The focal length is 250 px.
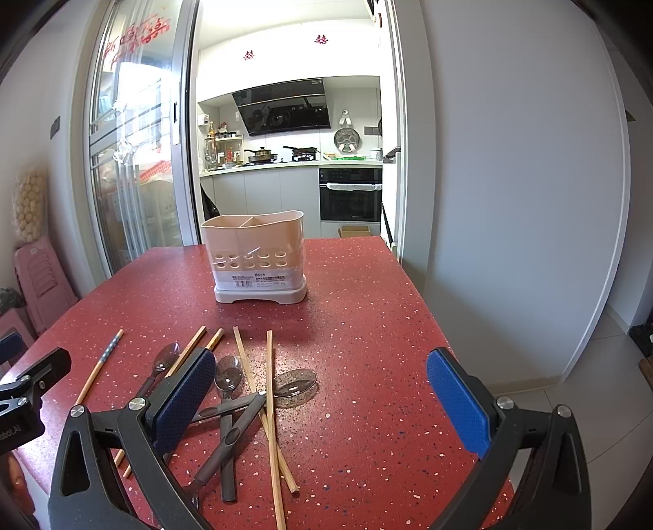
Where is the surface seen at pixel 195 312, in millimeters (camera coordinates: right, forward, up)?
(-204, 374, -55)

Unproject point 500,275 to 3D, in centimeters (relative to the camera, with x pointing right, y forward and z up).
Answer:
(47.5, 53.7, 0.9)

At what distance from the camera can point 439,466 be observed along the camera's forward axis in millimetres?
147

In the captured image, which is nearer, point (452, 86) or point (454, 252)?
point (452, 86)

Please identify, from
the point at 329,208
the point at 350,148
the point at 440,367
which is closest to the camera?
the point at 440,367

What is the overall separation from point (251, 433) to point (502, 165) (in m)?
0.671

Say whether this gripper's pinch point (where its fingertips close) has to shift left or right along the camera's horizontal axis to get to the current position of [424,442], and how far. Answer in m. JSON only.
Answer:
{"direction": "right", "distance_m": 0.090}

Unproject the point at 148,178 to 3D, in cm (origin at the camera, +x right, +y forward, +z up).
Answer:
(-66.8, 75.4, 38.9)

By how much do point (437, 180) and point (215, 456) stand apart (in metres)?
0.604

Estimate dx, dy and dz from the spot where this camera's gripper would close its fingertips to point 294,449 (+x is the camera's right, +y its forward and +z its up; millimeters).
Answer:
(-23, 47, -108)

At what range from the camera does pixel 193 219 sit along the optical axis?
2.386 feet

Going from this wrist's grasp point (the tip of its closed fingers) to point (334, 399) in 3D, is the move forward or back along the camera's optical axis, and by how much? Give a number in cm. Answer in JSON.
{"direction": "forward", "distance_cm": 9.7}

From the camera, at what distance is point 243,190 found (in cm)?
211.1

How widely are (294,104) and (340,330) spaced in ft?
8.200

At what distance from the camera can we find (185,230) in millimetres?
744

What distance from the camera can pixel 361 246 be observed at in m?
0.633

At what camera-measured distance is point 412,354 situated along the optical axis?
27.7 cm

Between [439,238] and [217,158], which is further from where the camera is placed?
[217,158]

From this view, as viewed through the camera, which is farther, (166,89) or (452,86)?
(166,89)

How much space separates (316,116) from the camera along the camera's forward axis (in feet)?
6.947

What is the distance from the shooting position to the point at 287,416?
0.210 metres

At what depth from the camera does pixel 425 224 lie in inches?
21.14

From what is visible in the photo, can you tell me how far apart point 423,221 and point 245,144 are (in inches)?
97.81

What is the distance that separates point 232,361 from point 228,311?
0.133 m

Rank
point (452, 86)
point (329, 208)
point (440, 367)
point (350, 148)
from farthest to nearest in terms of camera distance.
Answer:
point (350, 148)
point (329, 208)
point (452, 86)
point (440, 367)

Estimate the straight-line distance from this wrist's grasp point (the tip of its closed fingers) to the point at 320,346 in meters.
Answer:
0.179

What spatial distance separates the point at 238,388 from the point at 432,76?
664 millimetres
